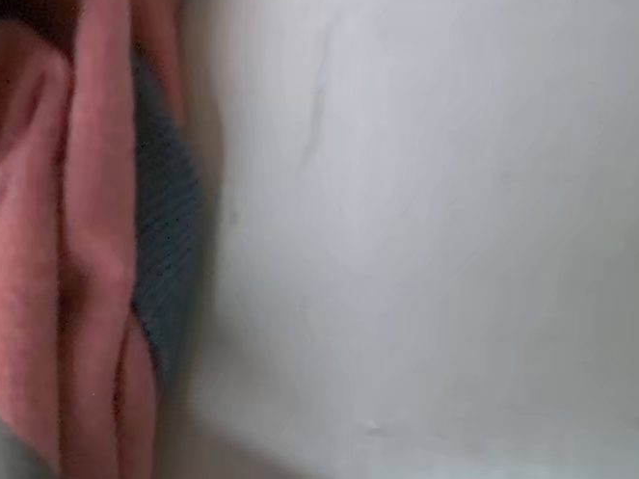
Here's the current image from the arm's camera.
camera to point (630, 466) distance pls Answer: approximately 2.5 inches
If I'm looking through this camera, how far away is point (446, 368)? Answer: approximately 2.9 inches
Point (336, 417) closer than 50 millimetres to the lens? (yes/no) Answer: no
